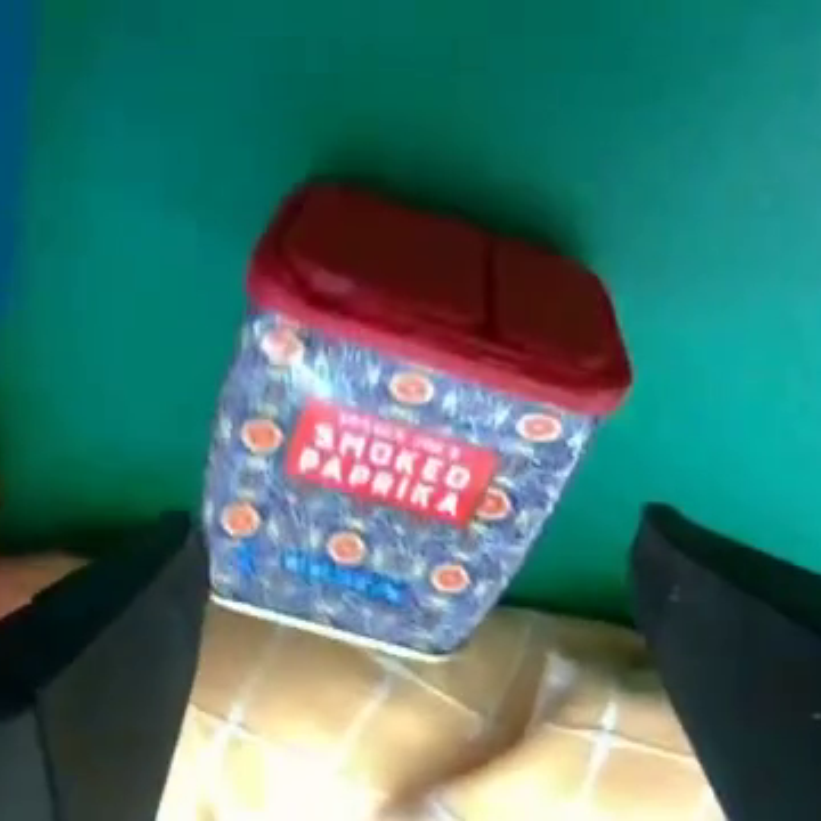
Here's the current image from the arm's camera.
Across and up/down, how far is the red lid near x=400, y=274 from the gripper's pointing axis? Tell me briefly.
Go 0.002 m to the left and 0.036 m up.
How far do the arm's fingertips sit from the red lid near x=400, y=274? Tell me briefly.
Roughly 0.044 m.
